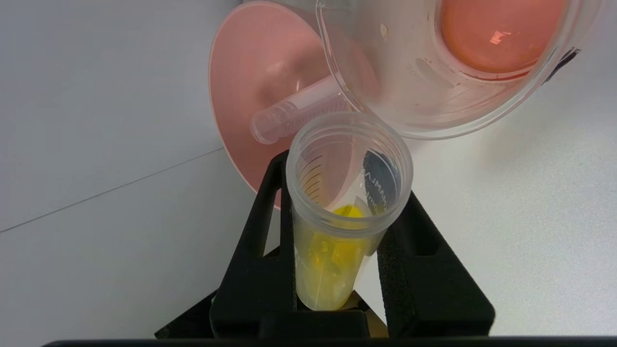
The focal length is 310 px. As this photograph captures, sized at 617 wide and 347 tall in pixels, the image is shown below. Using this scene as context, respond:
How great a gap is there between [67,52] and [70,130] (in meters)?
0.07

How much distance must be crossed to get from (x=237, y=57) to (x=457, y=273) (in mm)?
230

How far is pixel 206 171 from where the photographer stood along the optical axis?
447 millimetres

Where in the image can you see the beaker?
(433,72)

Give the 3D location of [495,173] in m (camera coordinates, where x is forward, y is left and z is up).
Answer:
(0.203, -0.125, -0.001)

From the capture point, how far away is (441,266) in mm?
74

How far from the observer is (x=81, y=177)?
1.016 ft

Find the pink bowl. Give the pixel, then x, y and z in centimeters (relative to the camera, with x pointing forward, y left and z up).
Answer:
[251,82], at (27.1, 4.7, 7.8)

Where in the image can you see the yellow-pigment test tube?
(344, 212)

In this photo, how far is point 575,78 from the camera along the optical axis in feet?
0.52

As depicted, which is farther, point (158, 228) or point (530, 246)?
point (158, 228)

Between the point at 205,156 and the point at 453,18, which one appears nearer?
the point at 453,18

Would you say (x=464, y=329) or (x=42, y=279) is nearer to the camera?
(x=464, y=329)

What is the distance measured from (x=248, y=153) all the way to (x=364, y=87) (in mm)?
166

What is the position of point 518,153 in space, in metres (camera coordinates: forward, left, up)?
(0.190, -0.131, 0.011)

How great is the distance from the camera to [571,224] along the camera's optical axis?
184 millimetres

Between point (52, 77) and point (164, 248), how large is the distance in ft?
1.07

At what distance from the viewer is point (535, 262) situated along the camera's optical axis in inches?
8.12

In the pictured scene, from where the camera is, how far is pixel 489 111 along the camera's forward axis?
9.8 centimetres

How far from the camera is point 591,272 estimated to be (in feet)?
0.61
